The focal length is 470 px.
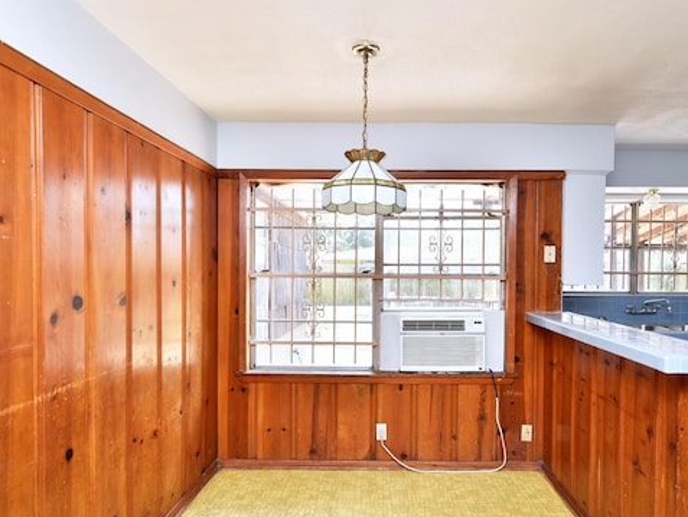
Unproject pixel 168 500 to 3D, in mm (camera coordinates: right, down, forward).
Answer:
(-945, 1314, 2585)

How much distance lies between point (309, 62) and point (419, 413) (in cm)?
230

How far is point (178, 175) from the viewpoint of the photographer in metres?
2.78

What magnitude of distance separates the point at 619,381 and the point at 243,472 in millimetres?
2429

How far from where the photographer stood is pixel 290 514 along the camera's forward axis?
2607mm

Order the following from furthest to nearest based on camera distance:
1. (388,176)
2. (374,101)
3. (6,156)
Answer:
(374,101)
(388,176)
(6,156)

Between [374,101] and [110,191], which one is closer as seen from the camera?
[110,191]

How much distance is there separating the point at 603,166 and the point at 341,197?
219 cm

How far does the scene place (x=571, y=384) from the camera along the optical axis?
8.69 feet

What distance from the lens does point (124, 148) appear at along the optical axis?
2.24 meters

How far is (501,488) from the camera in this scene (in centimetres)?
281

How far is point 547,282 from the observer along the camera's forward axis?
3.17m

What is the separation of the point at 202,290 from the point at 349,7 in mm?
1954

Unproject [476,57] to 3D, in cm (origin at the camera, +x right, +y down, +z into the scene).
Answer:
(63, -94, 217)

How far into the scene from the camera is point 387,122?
320 centimetres

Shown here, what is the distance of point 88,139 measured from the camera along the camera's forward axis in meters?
1.98

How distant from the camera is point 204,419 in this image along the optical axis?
10.1 ft

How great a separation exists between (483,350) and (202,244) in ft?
6.60

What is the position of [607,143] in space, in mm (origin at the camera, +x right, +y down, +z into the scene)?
(1829, -792, 3102)

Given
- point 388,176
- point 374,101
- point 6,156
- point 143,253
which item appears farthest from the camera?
point 374,101

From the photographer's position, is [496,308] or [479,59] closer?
[479,59]

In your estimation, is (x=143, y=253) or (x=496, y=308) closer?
(x=143, y=253)

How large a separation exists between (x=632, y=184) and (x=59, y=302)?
3.91 meters
